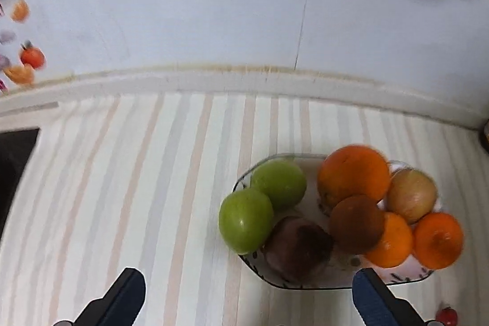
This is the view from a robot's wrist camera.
Q1. To move the yellow-red apple farther from the frame's centre, would a left or right pan of the camera help?
Options: right | left
A1. left

Q2. As a diptych made by cutting this image in two, which panel omits the yellow-red apple, left or right?
Options: left | right
A2. left

